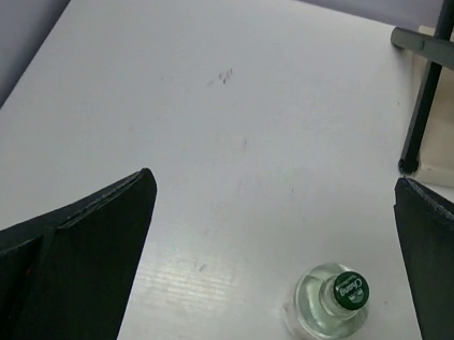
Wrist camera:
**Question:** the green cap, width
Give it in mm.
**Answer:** 26 mm

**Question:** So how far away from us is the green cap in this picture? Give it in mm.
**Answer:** 303 mm

